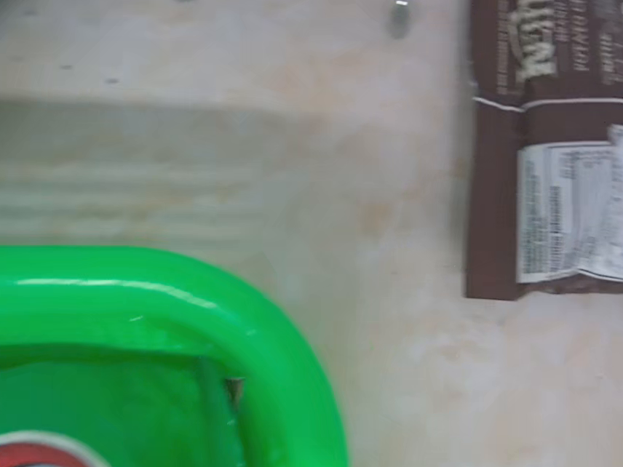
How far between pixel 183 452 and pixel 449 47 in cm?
22.5

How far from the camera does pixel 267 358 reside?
0.490 feet

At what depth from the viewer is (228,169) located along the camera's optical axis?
0.258 m

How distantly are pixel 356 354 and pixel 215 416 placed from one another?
0.070 meters

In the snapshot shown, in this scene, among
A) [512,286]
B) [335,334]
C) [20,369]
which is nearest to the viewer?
[20,369]

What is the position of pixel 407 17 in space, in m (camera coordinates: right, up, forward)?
(0.054, 0.110, 0.266)

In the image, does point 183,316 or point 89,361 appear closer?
point 183,316

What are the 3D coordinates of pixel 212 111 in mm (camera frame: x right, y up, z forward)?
(-48, 57, 263)

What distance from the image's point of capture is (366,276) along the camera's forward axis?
0.246 metres

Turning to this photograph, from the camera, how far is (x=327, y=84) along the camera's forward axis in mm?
263

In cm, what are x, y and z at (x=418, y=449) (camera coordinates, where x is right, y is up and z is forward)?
(5.3, -9.9, 23.0)

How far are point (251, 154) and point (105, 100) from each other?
76mm

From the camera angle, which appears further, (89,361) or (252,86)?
(252,86)

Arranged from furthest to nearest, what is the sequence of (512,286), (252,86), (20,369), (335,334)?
(252,86)
(335,334)
(512,286)
(20,369)

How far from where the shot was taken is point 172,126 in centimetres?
26.3

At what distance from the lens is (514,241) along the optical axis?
22.5 centimetres

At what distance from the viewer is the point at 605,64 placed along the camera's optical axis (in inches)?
8.96

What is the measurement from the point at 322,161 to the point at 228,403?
11.7 cm

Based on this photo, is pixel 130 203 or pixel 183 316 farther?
pixel 130 203

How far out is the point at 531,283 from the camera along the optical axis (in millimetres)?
220

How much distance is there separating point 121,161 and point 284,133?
0.080 meters

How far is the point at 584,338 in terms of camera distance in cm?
23.4

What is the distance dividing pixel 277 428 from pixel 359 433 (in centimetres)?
9.7
